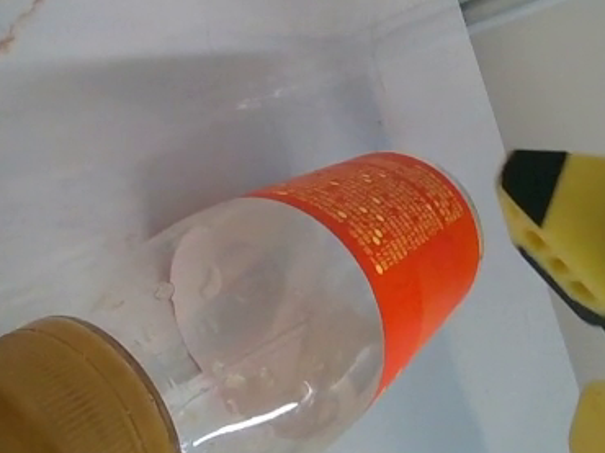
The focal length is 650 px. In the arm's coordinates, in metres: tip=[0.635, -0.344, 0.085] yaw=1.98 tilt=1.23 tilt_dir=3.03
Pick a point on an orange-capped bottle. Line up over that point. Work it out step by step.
Orange-capped bottle: pixel (259, 322)
Where the gripper would land: (161, 426)
Error right in the image: about 0.020 m
Error up in the image: about 0.021 m
Image right, in the arm's axes = (cos(yaw), sin(yaw)) = (cos(1.98), sin(1.98)) = (-0.398, 0.917)
Image up, in the arm's axes = (-sin(yaw), cos(yaw)) = (-0.917, -0.398)
Move = error right * image right + error up * image up = 0.020 * (-0.398, 0.917) + 0.021 * (-0.917, -0.398) = (-0.027, 0.010) m
New position = tip + move = (0.635, -0.344) + (-0.027, 0.010) = (0.608, -0.334) m
Length of the move = sqrt((-0.027)^2 + 0.010^2) = 0.029 m
Already lined up (within 0.02 m)? 0.029 >= 0.02, so no
